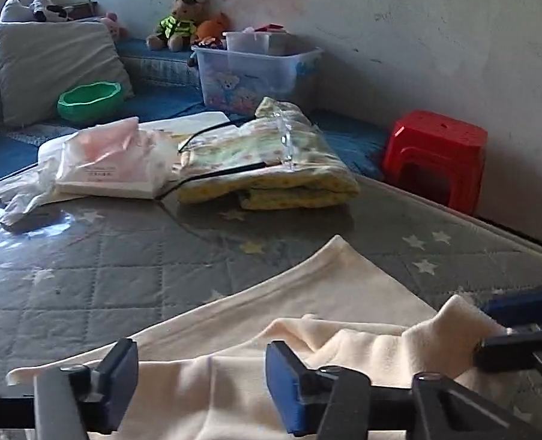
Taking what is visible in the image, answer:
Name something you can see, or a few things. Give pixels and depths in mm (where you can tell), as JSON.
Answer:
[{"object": "cream garment", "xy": [277, 330]}, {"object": "folded yellow blanket", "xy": [272, 168], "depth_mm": 452}, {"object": "grey quilted table cover", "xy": [7, 281], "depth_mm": 334}]

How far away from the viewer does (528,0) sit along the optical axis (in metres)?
1.178

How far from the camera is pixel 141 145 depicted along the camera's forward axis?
0.441 m

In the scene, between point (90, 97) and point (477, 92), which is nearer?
point (477, 92)

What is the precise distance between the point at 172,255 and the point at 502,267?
0.317 metres

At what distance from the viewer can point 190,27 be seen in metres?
1.856

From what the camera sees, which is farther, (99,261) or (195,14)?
(195,14)

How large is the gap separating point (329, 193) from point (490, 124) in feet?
4.087

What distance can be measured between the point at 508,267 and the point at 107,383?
409mm

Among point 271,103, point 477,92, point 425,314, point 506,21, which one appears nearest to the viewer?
point 425,314

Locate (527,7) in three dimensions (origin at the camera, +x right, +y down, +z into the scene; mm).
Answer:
(883, -705, 1190)

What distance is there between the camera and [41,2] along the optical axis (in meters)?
1.748

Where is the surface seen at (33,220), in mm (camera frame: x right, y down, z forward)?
(-244, -1, 417)

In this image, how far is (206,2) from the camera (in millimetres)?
1843

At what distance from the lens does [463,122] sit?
1.408 m

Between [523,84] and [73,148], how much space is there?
1.436 m

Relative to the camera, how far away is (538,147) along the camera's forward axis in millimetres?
1354

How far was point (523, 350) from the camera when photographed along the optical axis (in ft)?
0.525
